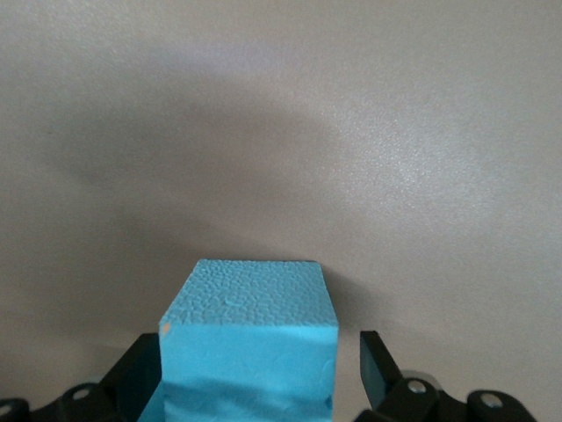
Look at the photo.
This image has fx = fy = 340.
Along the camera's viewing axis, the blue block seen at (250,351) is 4.3 in out.
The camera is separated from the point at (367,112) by 6.0 in.
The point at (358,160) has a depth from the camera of 6.1 in.
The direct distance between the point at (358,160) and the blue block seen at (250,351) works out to 3.7 in.
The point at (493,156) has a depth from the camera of 6.1 in.
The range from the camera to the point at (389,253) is 6.5 in.
